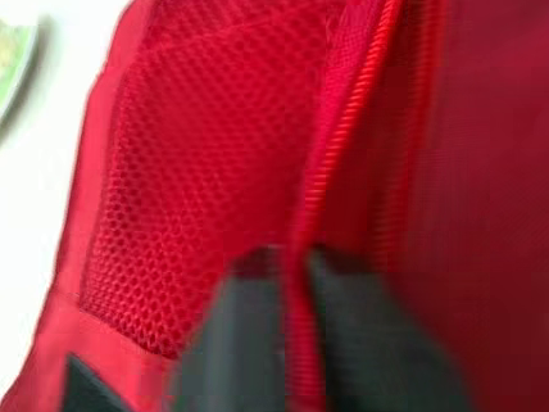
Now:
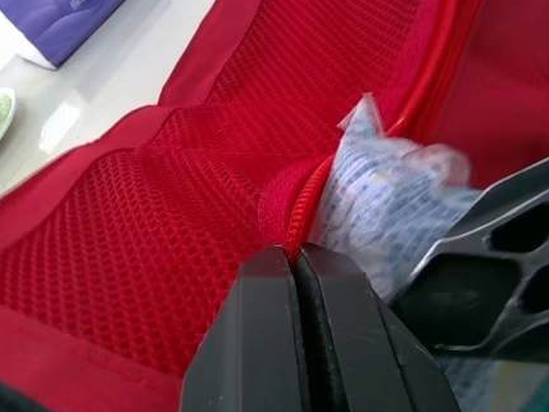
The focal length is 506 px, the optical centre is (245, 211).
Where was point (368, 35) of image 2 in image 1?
out of view
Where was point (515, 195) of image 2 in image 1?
on the gripper
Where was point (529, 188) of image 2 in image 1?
on the gripper
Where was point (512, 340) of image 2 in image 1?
on the gripper
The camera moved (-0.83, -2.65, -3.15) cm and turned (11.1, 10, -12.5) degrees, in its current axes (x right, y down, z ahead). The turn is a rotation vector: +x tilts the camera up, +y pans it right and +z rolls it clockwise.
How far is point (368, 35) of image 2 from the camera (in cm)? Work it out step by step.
In image 1: out of view, so can't triangulate
Depth ≈ 17.0 cm
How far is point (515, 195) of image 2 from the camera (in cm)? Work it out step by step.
In image 1: it moves with the camera, so can't triangulate
Depth ≈ 8.1 cm
